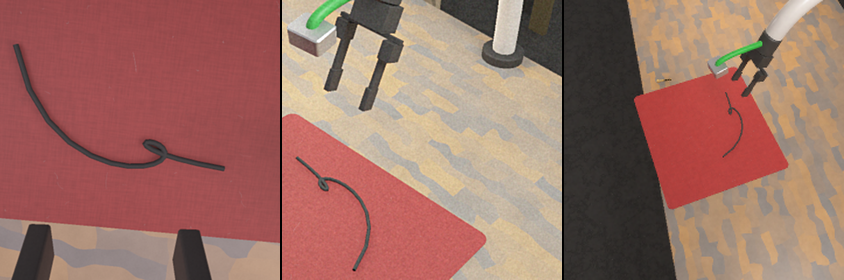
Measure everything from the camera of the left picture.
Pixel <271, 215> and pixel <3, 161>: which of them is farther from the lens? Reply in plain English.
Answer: It would be pixel <271, 215>.
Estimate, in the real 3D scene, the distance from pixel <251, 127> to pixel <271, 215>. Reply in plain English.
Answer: Estimated: 10.6 cm.
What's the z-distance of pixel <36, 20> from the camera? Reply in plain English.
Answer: It's roughly 28.9 cm from the lens.
